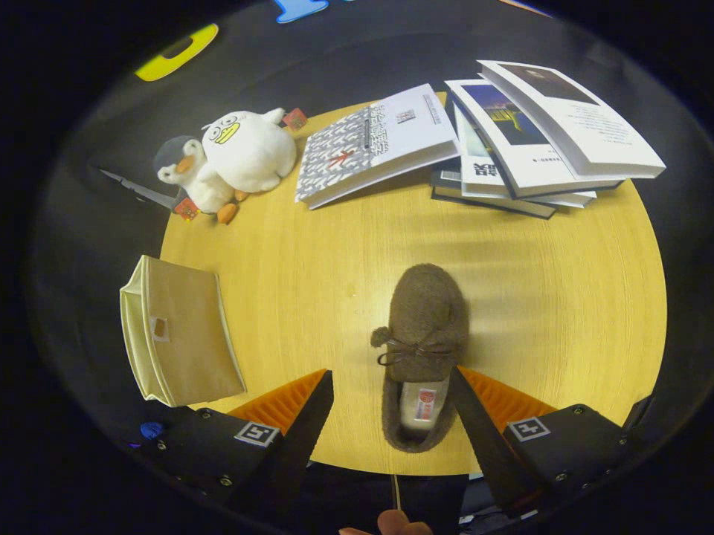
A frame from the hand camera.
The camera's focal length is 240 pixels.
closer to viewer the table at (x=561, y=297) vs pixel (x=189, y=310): the table at (x=561, y=297)
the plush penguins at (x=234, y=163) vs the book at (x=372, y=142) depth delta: 0.054 m
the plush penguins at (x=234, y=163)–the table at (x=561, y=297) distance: 0.538 m
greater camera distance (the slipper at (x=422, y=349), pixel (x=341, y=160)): pixel (x=341, y=160)
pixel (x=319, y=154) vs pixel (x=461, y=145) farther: pixel (x=319, y=154)
